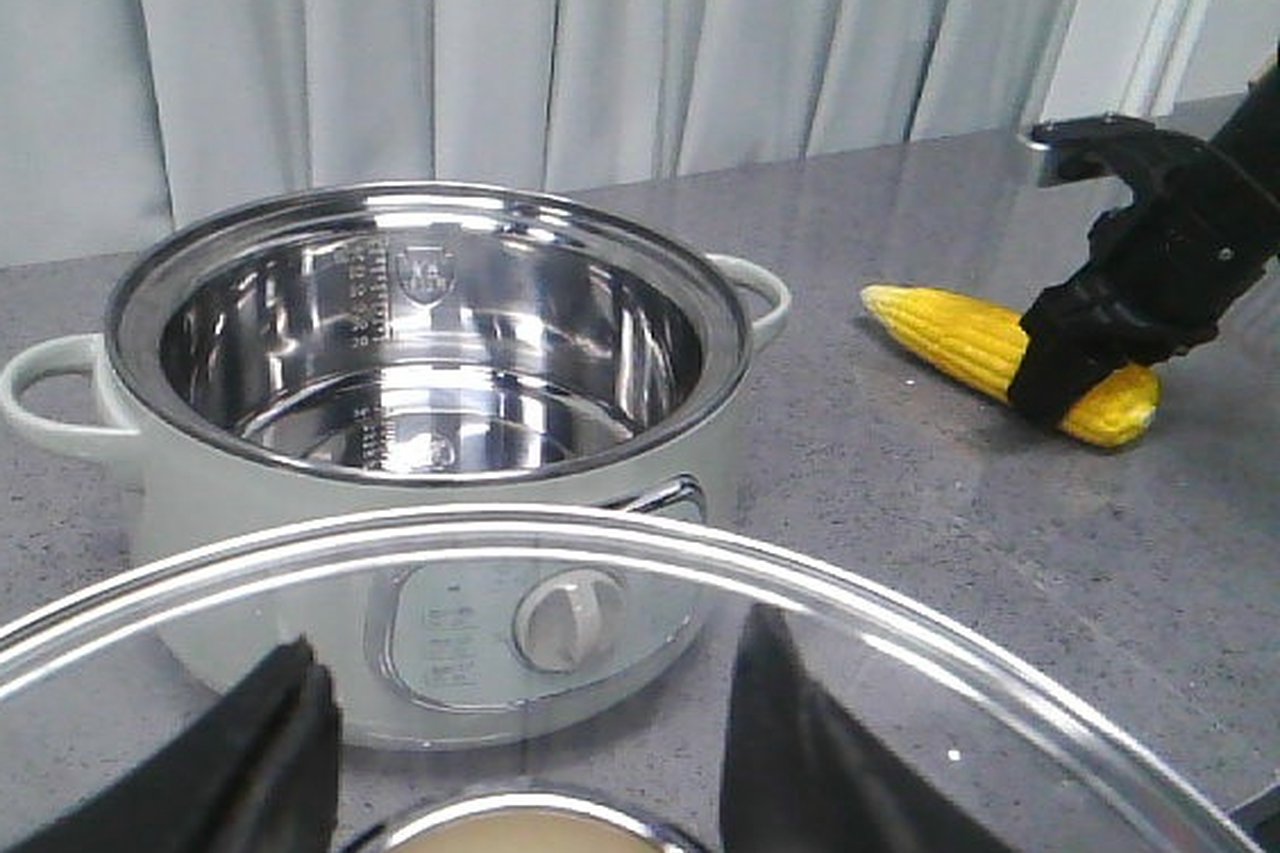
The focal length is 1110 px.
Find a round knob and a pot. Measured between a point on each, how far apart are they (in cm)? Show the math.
Round knob: at (570, 613), depth ≈ 35.9 cm
Pot: at (330, 352), depth ≈ 51.3 cm
Offset in the image plane ≈ 14.9 cm
Depth offset = 51.3 - 35.9 = 15.4 cm
Straight-line distance = √(offset in the image plane² + depth offset²) = √(14.9² + 15.4²) = 21.4 cm
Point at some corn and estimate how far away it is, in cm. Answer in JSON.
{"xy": [970, 339], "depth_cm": 64.3}
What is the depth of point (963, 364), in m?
0.65
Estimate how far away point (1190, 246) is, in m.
0.52
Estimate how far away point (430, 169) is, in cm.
83.2
